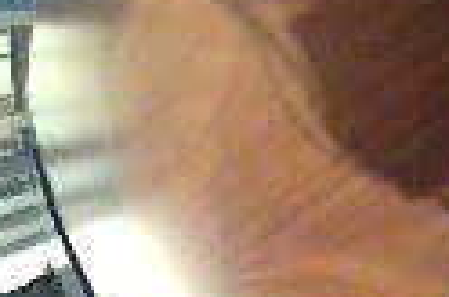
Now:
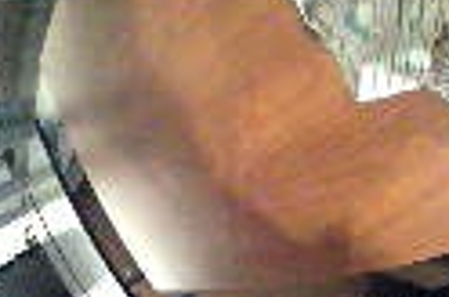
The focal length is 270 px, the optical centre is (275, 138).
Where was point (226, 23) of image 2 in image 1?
[124, 30]
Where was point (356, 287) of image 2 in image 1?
out of view
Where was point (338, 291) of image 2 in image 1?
out of view
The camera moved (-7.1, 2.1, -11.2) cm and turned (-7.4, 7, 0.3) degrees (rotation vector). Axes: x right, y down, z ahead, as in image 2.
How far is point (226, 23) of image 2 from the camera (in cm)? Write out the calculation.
Same point in image 1: (124, 30)
Lens distortion: too large to triangulate
Depth by eye ≈ 24.6 cm
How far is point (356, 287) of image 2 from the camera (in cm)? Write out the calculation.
Same point in image 1: out of view, so can't triangulate
Depth by eye ≈ 115.0 cm
